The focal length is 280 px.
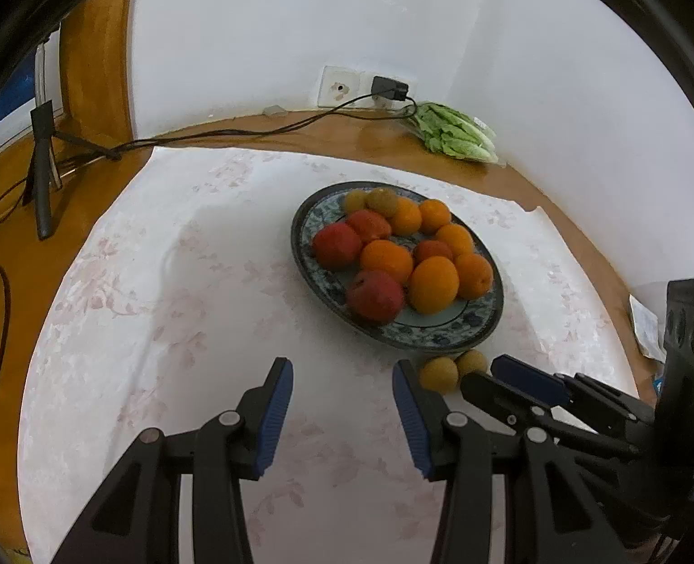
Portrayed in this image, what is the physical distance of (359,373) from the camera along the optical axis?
0.505ft

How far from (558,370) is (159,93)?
583mm

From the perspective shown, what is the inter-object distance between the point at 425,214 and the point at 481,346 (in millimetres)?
117

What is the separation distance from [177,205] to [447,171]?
377 mm

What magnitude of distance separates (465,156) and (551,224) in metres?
0.197

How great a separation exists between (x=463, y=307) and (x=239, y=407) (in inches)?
6.87

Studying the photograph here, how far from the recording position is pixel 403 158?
384 millimetres

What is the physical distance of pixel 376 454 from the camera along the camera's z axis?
0.126 meters

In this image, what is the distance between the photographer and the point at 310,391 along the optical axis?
14.1 centimetres

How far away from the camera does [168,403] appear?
0.113 metres

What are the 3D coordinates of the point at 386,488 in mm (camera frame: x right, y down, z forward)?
(21, 106, 114)

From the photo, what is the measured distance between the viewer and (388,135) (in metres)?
0.438

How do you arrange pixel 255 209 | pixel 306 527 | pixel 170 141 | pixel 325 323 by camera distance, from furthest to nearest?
pixel 170 141 > pixel 255 209 > pixel 325 323 > pixel 306 527

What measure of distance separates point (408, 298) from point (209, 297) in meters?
0.132

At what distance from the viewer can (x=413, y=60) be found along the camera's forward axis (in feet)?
1.558

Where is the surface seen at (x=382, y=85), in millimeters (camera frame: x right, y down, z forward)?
(73, -394, 453)

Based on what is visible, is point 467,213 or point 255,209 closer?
point 255,209

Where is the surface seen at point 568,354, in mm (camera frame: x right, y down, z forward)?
(224, 69, 207)

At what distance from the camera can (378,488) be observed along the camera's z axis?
0.114 meters

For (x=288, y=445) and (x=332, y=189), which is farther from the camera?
(x=332, y=189)

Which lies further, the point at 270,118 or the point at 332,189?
the point at 270,118

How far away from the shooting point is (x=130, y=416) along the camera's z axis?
0.330 feet

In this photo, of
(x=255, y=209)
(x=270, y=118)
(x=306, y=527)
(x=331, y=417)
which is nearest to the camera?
(x=306, y=527)
